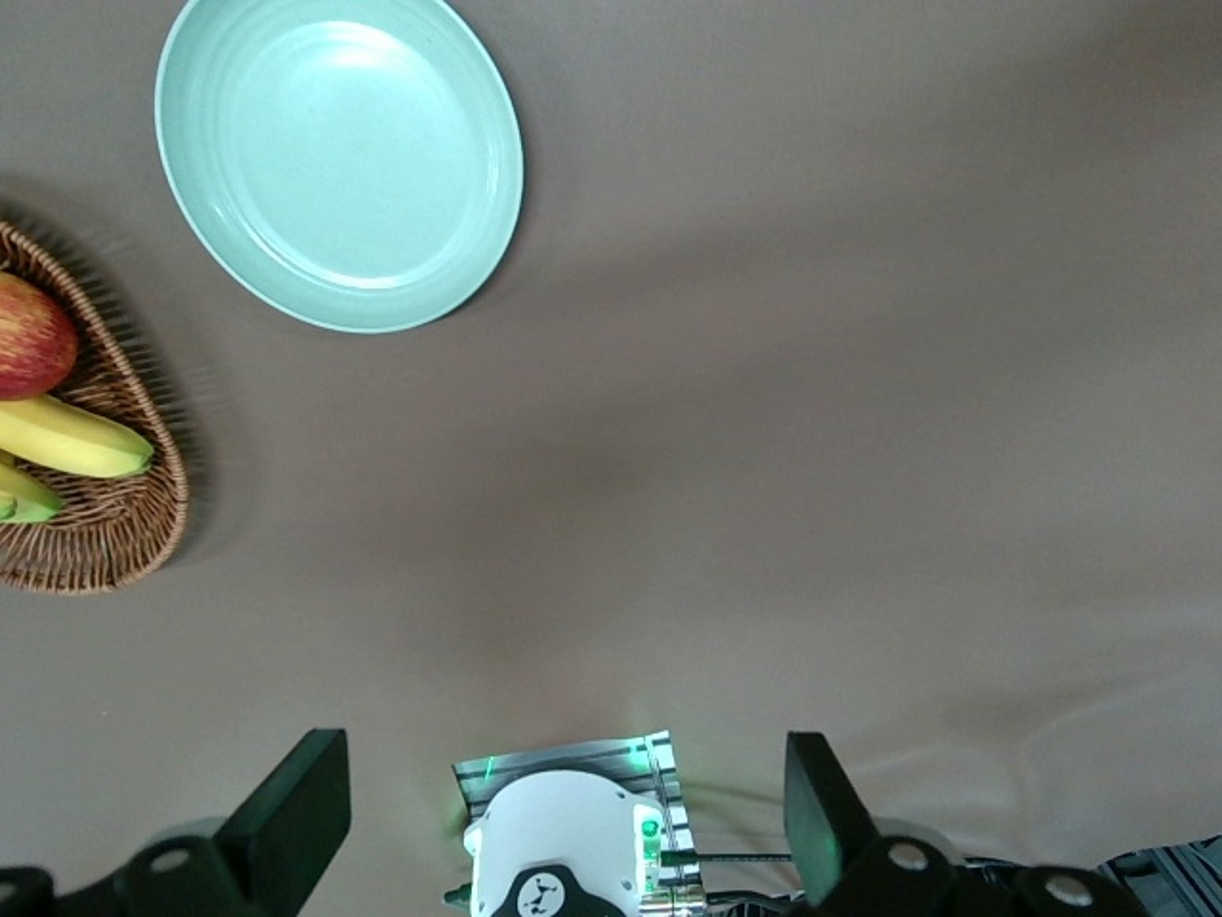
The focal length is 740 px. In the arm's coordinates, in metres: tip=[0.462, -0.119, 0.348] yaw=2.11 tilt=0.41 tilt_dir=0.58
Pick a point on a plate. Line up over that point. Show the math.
Plate: at (340, 142)
Spot straight below the gripper: (585, 300)
Offset right in the picture ≈ -0.137 m
Offset up in the picture ≈ 0.097 m
Picture right, in the arm's axes = (cos(yaw), sin(yaw)) = (cos(2.11), sin(2.11)) = (-0.513, 0.858)
Picture up, in the arm's axes = (-sin(yaw), cos(yaw)) = (-0.858, -0.513)
Move = offset right * picture right + offset up * picture up = -0.137 * (-0.513, 0.858) + 0.097 * (-0.858, -0.513) = (-0.013, -0.167) m
New position = tip + move = (0.462, -0.119) + (-0.013, -0.167) = (0.449, -0.286) m
Length of the move = sqrt((-0.013)^2 + (-0.167)^2) = 0.168 m
Lined up to begin with (within 0.02 m)? 0.168 >= 0.02, so no
